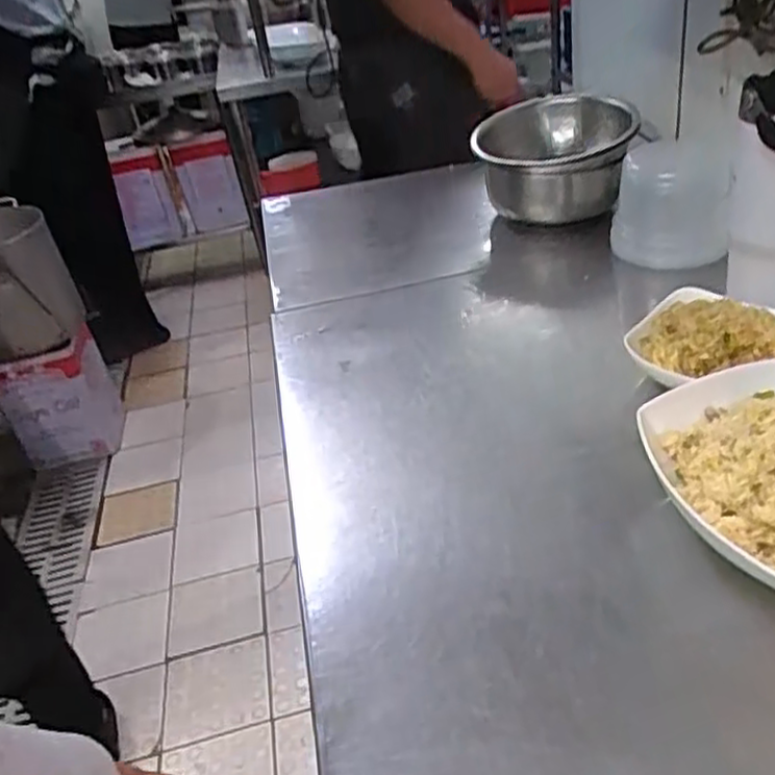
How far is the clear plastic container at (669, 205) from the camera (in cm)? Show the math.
Opposite edges: (669, 140), (669, 270)
Actual size: about 16.5 cm
Size in pixels = 270 - 140 = 130 px
Focal length: about 760 px
Distance = focal length * actual size / size in pixels = 760 * 16.5 / 130 = 96.5 cm
